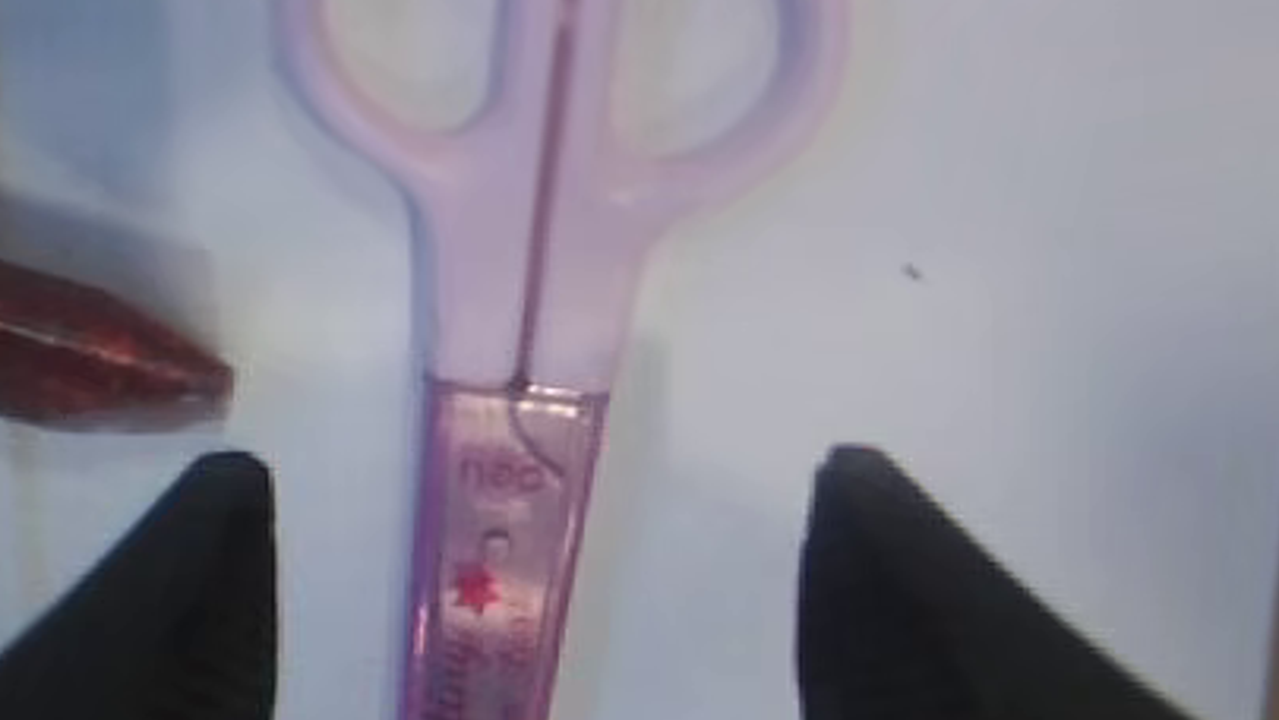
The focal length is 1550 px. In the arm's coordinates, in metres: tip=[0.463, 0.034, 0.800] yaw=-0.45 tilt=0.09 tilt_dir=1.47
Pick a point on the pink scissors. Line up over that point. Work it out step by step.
Pink scissors: at (541, 213)
Spot straight below the gripper: (543, 378)
Gap right in the picture ~ 0.000 m
Gap up in the picture ~ 0.017 m
Picture right, in the arm's axes = (cos(yaw), sin(yaw)) = (cos(-0.45), sin(-0.45)) = (0.900, -0.435)
Picture up, in the arm's axes = (-sin(yaw), cos(yaw)) = (0.435, 0.900)
Move = gap right * picture right + gap up * picture up = 0.000 * (0.900, -0.435) + 0.017 * (0.435, 0.900) = (0.007, 0.015) m
New position = tip + move = (0.463, 0.034) + (0.007, 0.015) = (0.470, 0.049) m
Distance to move = sqrt(0.007**2 + 0.015**2) = 0.017 m
Lined up to begin with (within 0.02 m)? 0.017 < 0.02, so yes
